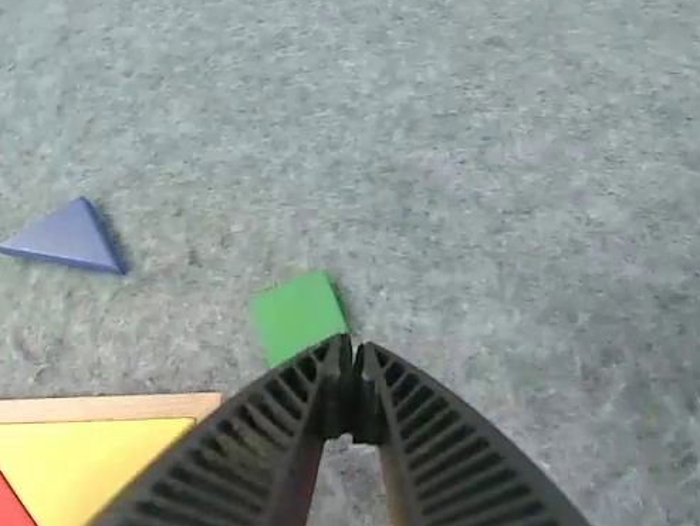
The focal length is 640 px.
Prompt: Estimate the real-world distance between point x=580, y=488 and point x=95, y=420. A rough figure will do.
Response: 20 centimeters

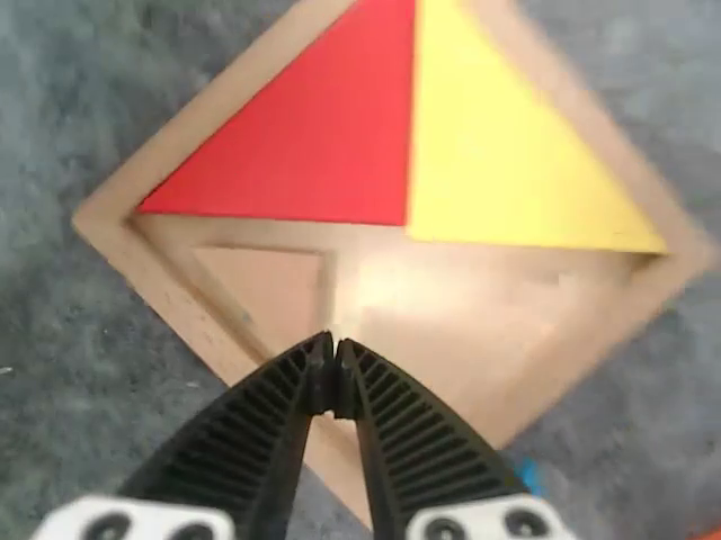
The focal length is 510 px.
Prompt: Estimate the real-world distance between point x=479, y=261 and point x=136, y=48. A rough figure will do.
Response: 11 centimeters

